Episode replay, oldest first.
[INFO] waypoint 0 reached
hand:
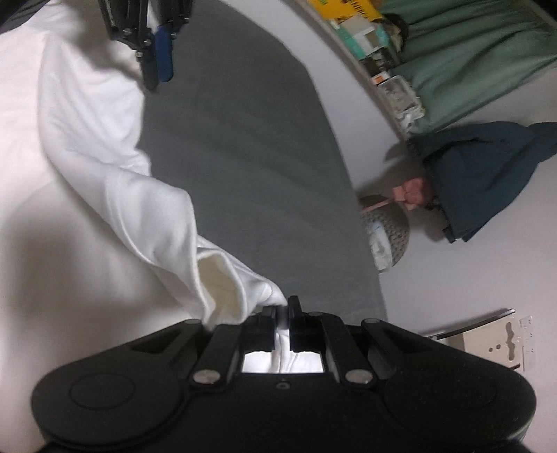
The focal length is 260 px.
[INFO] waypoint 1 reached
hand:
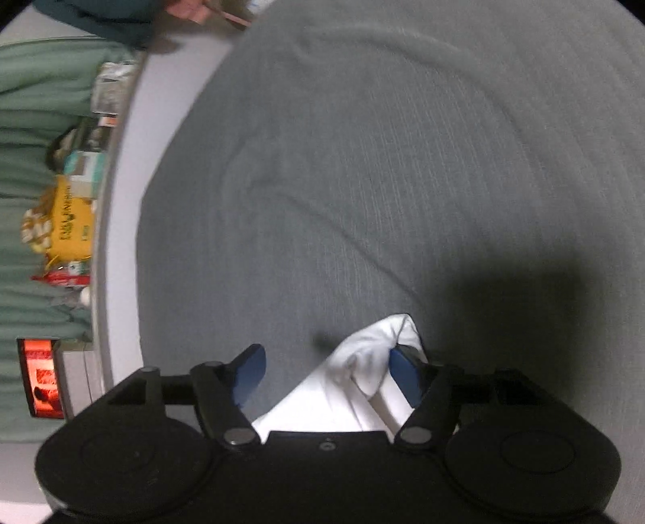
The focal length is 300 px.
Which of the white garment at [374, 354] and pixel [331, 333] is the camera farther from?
Pixel [331, 333].
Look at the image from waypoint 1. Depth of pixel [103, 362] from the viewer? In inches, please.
24.0 in.
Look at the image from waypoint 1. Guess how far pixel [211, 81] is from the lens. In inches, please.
15.8 in.
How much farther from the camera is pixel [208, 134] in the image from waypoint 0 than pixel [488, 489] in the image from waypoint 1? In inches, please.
8.3 in.
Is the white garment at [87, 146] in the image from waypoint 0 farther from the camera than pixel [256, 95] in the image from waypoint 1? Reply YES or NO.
NO.
